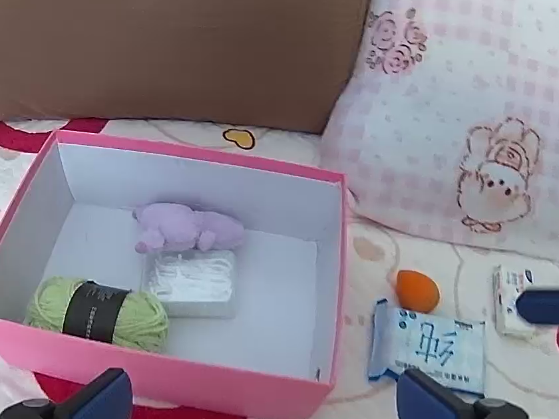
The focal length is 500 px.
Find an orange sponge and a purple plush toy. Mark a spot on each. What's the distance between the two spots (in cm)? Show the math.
Orange sponge: at (418, 288), depth ≈ 48.2 cm
Purple plush toy: at (187, 229), depth ≈ 46.4 cm
Offset across the image ≈ 23.4 cm
Depth offset = 48.2 − 46.4 = 1.8 cm
Distance = √(offset across the image² + depth offset²) = √(23.4² + 1.8²) = 23.5 cm
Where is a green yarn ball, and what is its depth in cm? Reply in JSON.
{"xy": [97, 311], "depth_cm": 38.3}
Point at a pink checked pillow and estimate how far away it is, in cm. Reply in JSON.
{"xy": [540, 95], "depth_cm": 48.0}
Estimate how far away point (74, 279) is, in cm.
40.7
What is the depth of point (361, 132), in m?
0.521
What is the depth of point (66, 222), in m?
0.515
